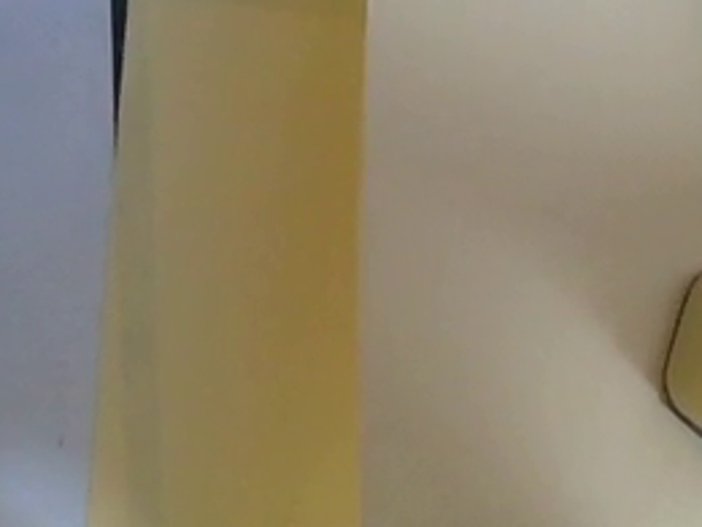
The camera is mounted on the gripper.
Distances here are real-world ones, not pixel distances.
Straight-line distance, point [398, 168] to point [600, 244]: 1.2 in.
In this image, the depth of point [600, 244] is roughly 5.2 in.
From the lens, point [587, 479] is about 5.1 in away.
Of point [649, 58] and point [398, 168], the camera is closer to point [398, 168].
In camera coordinates, point [581, 109] has a depth of 5.1 in.
